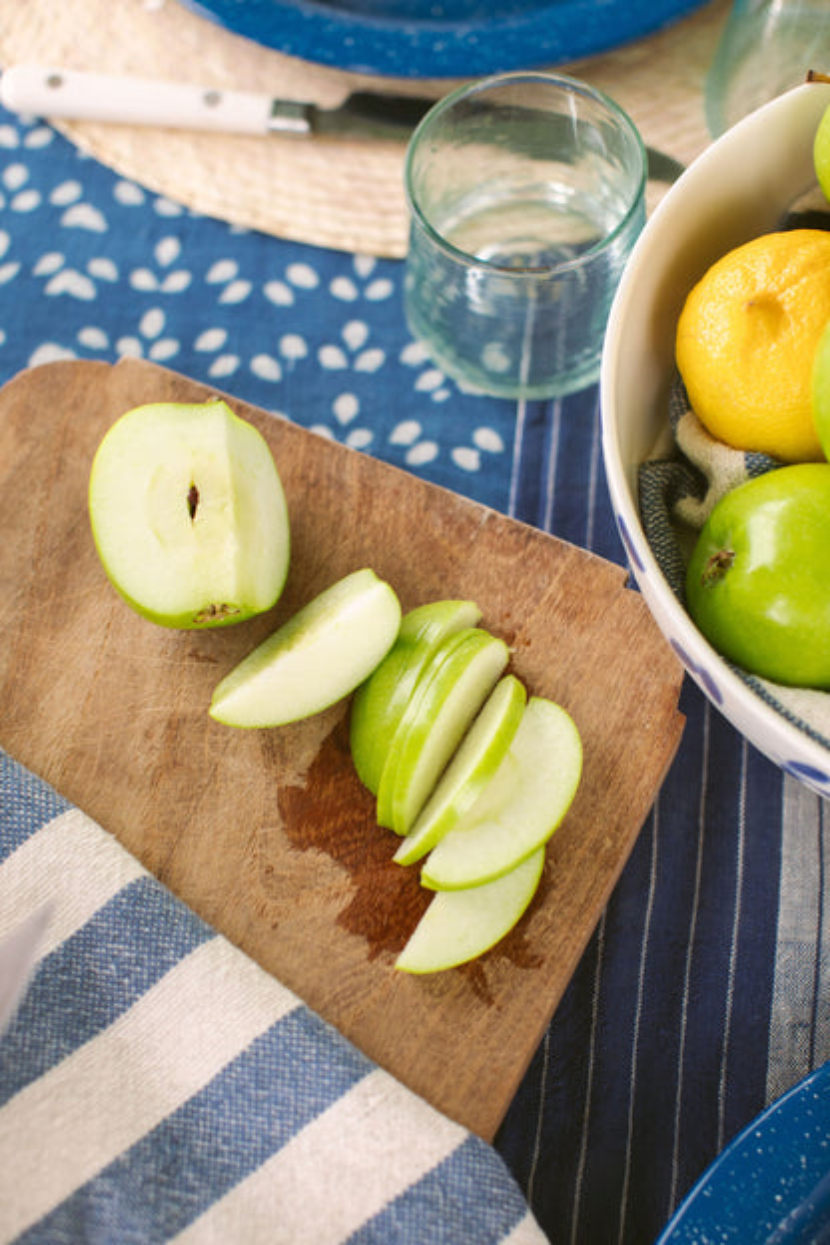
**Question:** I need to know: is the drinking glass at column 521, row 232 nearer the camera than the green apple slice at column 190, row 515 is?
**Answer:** nope

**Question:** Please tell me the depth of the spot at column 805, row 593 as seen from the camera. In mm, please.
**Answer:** 421 millimeters

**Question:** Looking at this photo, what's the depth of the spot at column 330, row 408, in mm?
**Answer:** 582 millimeters

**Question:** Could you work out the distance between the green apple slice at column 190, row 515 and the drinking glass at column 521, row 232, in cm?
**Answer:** 18.4 centimeters

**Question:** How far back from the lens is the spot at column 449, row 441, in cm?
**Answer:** 57.4 centimeters

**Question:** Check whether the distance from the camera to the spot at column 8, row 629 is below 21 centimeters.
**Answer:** nope

